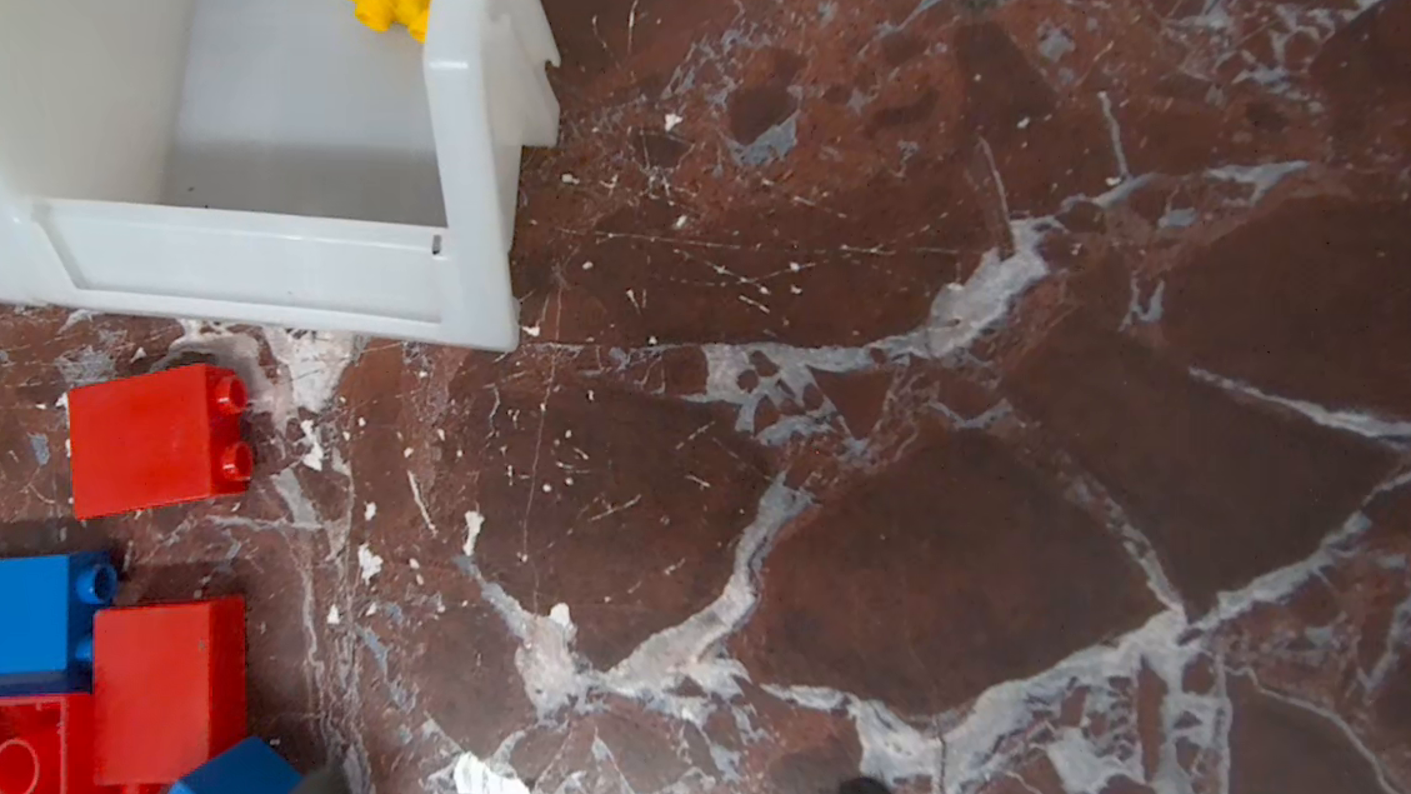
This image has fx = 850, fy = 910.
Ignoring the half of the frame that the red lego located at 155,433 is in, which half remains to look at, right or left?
right
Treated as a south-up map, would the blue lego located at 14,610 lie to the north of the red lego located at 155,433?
yes
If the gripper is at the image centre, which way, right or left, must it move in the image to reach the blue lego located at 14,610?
left
